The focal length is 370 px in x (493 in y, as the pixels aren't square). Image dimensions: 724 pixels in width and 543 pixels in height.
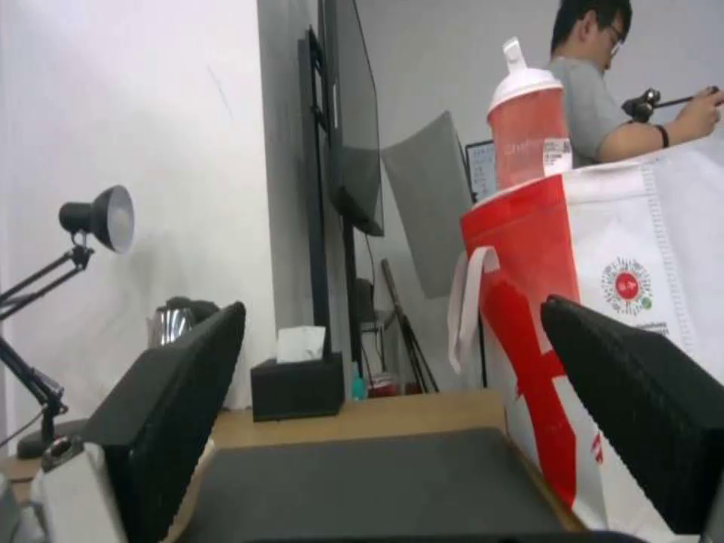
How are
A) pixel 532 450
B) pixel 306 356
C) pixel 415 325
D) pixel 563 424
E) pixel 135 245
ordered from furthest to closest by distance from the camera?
1. pixel 415 325
2. pixel 135 245
3. pixel 306 356
4. pixel 532 450
5. pixel 563 424

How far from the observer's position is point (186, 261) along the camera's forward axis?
100.8cm

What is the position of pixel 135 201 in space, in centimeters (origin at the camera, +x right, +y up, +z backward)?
(-65.1, 16.4, -103.3)

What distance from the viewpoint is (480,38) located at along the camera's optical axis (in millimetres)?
2870

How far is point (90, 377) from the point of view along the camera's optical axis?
1.055m

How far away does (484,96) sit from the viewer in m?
2.870

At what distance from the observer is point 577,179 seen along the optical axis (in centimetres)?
38.6

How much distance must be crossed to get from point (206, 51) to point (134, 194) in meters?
0.362

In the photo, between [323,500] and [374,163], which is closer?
[323,500]

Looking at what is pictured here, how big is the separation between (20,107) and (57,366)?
0.592 metres

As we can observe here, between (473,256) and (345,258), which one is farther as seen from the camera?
(345,258)

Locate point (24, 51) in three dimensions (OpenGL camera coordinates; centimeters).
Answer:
(-101.7, 51.1, -108.6)

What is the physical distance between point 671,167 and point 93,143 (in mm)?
1310

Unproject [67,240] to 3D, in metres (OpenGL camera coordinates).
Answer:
(-0.874, 0.086, -1.068)

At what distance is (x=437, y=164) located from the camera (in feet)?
5.655

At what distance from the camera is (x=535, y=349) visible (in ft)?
1.343

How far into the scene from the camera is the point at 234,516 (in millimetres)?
484

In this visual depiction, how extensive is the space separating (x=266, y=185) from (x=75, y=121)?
0.618 metres

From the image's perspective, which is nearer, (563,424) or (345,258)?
(563,424)

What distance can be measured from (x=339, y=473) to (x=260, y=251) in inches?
21.68

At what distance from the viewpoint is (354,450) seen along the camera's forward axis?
2.113ft

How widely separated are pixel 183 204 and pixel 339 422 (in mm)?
629

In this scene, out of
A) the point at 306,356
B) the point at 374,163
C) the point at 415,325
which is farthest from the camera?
the point at 415,325
